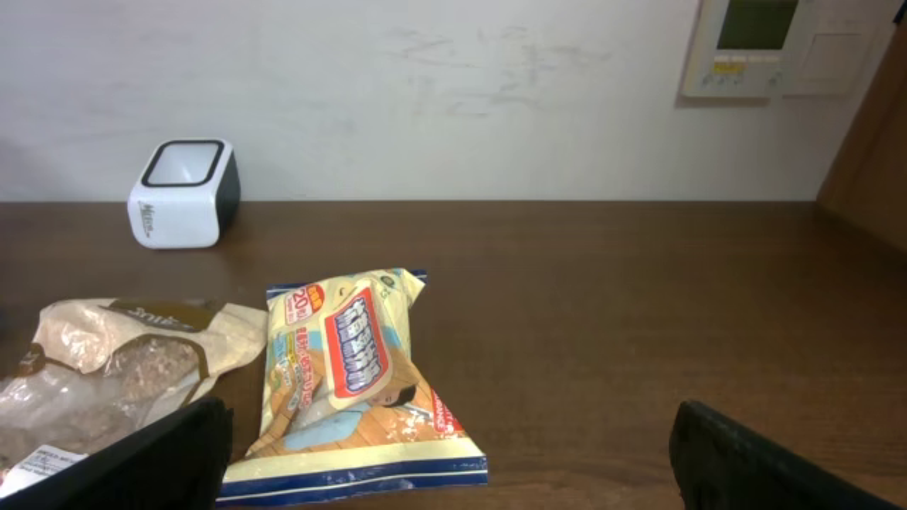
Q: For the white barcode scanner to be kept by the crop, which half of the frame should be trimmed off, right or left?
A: right
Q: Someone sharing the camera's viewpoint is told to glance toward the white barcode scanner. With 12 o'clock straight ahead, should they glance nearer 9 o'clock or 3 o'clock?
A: 9 o'clock
